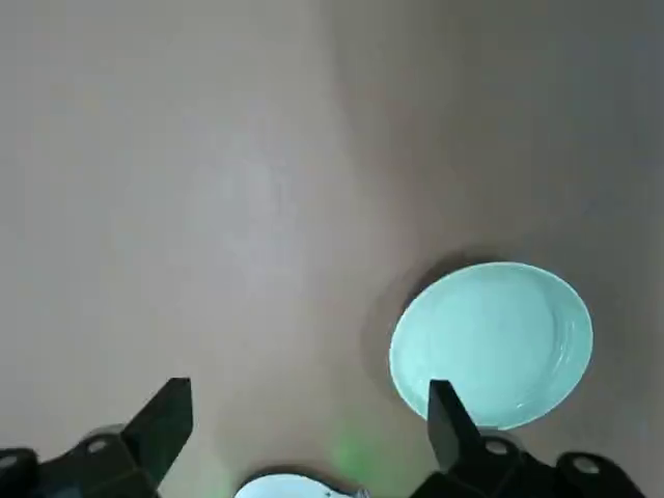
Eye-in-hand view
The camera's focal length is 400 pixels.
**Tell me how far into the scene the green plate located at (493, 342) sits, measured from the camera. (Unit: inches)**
16.2 in

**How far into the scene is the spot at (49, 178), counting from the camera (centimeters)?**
36.6 cm

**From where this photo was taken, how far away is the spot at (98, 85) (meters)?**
0.336 m

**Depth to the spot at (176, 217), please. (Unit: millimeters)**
376 mm

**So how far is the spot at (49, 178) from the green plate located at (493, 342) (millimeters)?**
456 mm

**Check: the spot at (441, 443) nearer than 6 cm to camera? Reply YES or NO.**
NO

